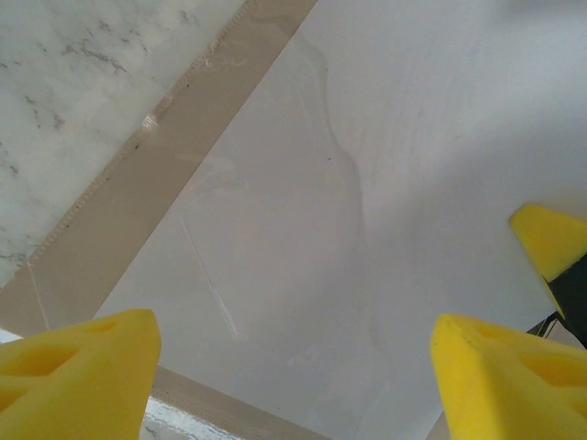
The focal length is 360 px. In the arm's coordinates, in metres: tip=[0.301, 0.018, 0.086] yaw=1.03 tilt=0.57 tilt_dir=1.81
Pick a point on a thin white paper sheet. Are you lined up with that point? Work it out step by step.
Thin white paper sheet: pixel (366, 183)
Where the gripper would land: (228, 264)
Gap right in the picture ≈ 0.072 m
Gap up in the picture ≈ 0.036 m
Picture right, in the arm's axes = (cos(yaw), sin(yaw)) = (cos(1.03), sin(1.03)) = (0.515, 0.857)
Picture up, in the arm's axes = (-sin(yaw), cos(yaw)) = (-0.857, 0.515)
Move = gap right * picture right + gap up * picture up = 0.072 * (0.515, 0.857) + 0.036 * (-0.857, 0.515) = (0.006, 0.080) m
New position = tip + move = (0.301, 0.018) + (0.006, 0.080) = (0.307, 0.098) m
Length of the move = sqrt(0.006^2 + 0.080^2) = 0.080 m
Lined up (within 0.02 m)? 0.080 >= 0.02, so no
